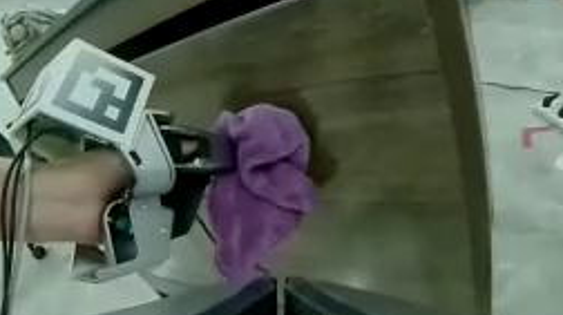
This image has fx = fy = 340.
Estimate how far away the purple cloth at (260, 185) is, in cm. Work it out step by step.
Physical size: about 14.2 cm
Edge pixels: (251, 108), (268, 253)
Size in the image = sqrt((268 - 251)^2 + (253 - 108)^2) = 146 px
Distance = focal length * physical size / size in the image = 340 * 14.2 / 146 = 33.1 cm
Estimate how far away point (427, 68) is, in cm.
22.7
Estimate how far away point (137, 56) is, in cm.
36.9
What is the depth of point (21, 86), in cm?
55.4
